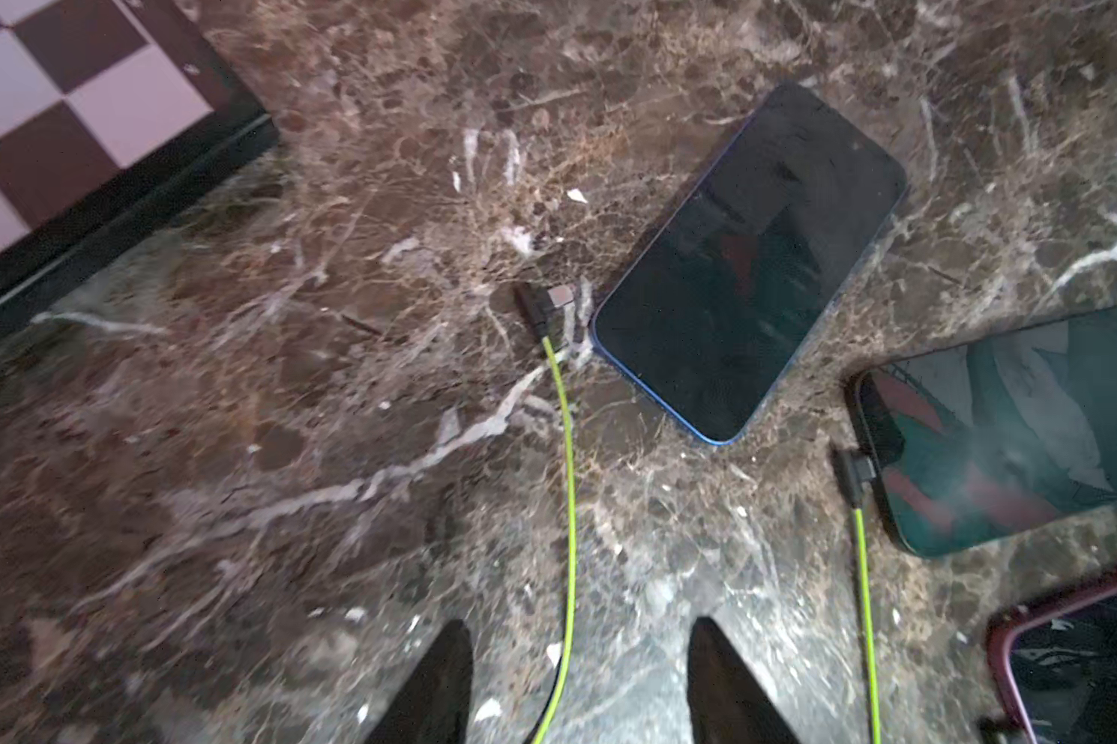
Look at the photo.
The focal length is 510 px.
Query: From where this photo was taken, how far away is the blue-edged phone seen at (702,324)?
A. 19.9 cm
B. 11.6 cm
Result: A
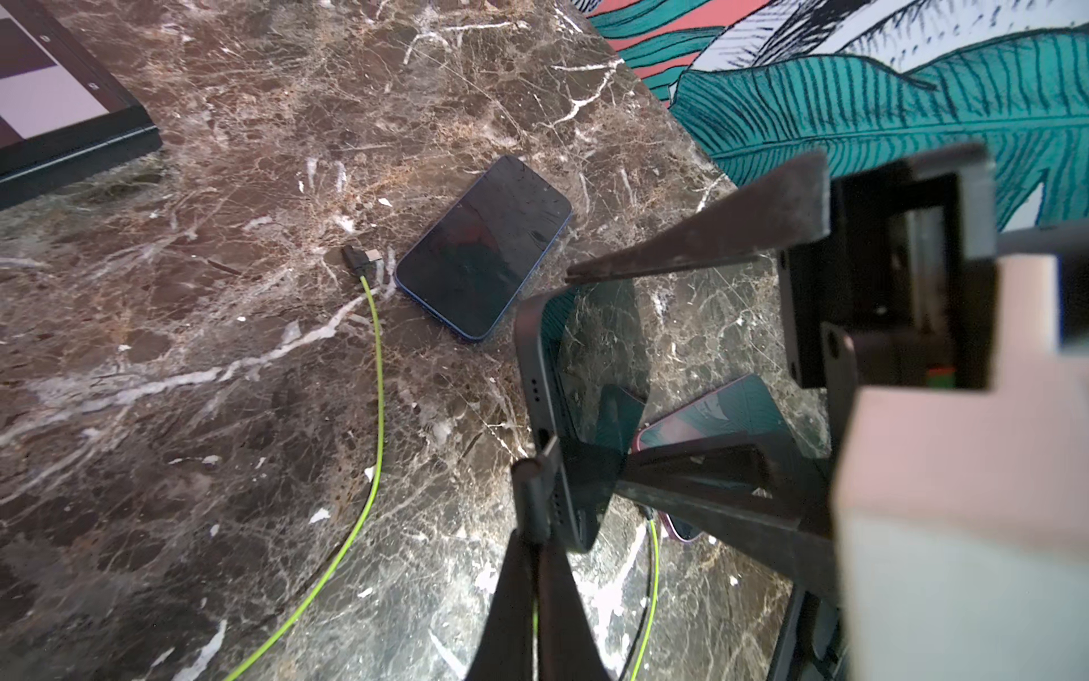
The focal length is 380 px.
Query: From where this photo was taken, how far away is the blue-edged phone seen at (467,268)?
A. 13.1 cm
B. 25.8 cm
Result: B
